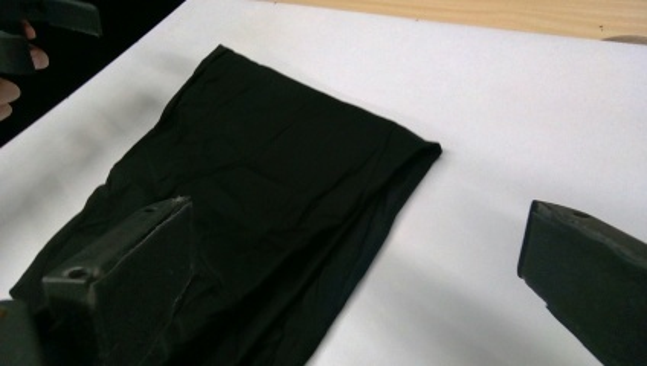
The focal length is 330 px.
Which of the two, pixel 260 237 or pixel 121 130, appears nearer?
pixel 260 237

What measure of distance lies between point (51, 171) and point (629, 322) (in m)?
0.463

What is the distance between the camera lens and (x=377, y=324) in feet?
0.523

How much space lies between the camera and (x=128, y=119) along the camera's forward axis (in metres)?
0.366

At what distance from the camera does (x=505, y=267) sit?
154mm

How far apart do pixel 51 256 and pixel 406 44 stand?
333mm

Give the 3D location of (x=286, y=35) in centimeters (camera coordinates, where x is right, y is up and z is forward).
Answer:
(-3.9, 15.7, 35.3)

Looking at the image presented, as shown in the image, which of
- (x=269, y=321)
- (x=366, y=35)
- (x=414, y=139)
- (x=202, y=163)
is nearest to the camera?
(x=269, y=321)

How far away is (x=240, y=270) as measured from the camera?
0.637 feet

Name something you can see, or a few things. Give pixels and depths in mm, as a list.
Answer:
- garment (252, 189): 228 mm

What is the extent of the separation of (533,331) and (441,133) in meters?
0.120

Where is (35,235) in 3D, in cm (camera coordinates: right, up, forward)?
(-26.4, -4.9, 30.3)

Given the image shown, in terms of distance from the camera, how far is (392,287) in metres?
0.167

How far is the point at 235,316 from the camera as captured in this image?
18.0 centimetres

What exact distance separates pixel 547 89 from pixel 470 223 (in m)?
0.105

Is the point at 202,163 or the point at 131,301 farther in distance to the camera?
the point at 202,163

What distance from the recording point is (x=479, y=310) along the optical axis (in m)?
0.148

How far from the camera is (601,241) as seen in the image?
6.1 cm
